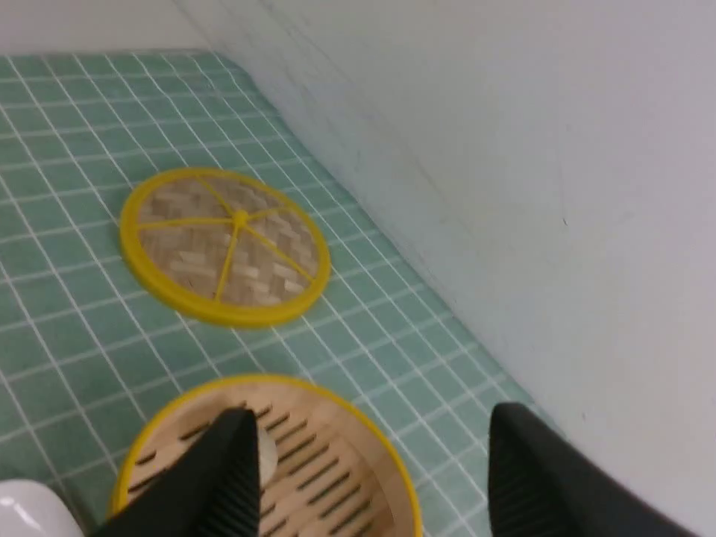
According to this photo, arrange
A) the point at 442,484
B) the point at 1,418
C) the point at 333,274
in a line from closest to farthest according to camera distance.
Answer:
the point at 1,418
the point at 442,484
the point at 333,274

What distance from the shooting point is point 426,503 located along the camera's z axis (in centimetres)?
61.2

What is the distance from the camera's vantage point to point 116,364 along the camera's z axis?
23.13 inches

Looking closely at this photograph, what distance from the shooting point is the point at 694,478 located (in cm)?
64.6

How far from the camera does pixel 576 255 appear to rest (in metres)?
0.668

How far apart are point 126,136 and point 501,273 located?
475mm

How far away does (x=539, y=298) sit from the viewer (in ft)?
2.349

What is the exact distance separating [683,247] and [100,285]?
1.735 ft

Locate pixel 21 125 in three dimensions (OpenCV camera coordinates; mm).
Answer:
(-379, -161, 762)

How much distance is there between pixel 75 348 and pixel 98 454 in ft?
0.344

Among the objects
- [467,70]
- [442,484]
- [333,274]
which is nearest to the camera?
[442,484]

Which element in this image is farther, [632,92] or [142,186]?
[142,186]

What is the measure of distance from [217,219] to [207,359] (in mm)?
168

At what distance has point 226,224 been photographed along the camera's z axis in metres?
0.727

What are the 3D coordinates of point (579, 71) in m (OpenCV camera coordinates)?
(0.198, -0.176, 0.613)

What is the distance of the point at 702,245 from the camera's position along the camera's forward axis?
0.576m

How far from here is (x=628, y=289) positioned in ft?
2.094

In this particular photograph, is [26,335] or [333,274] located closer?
[26,335]

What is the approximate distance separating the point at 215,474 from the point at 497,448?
4.7cm

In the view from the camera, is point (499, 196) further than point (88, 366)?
Yes

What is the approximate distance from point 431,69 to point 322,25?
185 millimetres

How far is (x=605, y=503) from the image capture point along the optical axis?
8.3 cm

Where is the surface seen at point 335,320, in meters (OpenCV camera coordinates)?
(-0.024, 0.057, 0.737)
